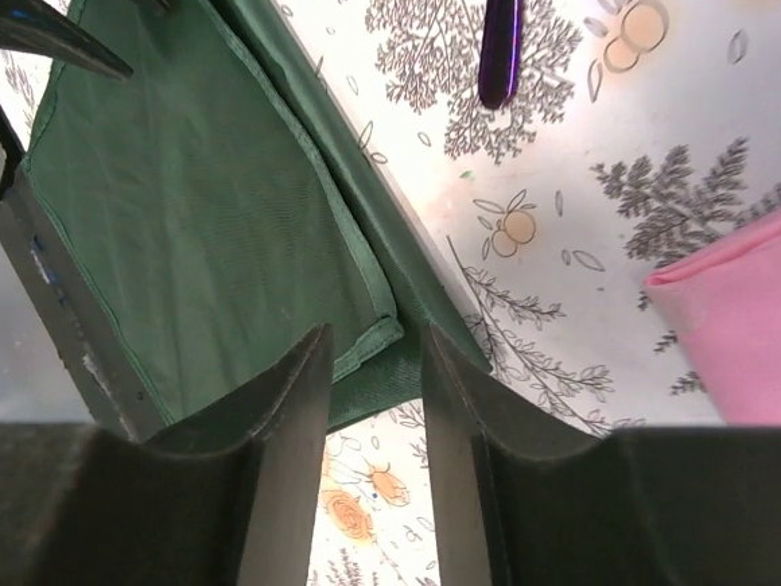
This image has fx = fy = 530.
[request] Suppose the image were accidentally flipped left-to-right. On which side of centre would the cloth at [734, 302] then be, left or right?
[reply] left
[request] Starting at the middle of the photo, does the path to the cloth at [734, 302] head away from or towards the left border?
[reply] away from
